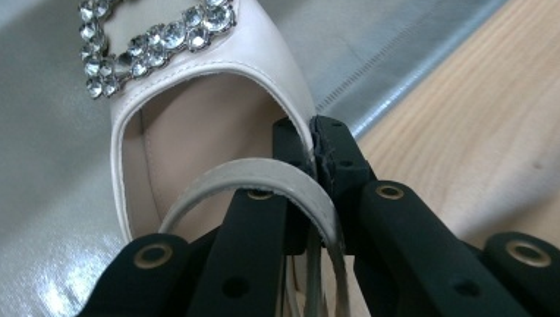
<question>Please report the distance between the lens and the shoe at (195, 87). Use centimetres.</question>
<answer>approximately 16.7 cm</answer>
<question>Please report the distance between the lens and pixel (69, 60). Use centimetres.</question>
<answer>approximately 19.9 cm</answer>
<question>Please report the distance between the lens and pixel (368, 209). Use centimetres.</question>
<answer>approximately 7.4 cm</answer>
<question>Please report the distance between the lens and pixel (477, 206). Use centimetres.</question>
<answer>approximately 15.6 cm</answer>
<question>Please report the distance between the lens and pixel (320, 8). Use centimetres.</question>
<answer>approximately 19.4 cm</answer>
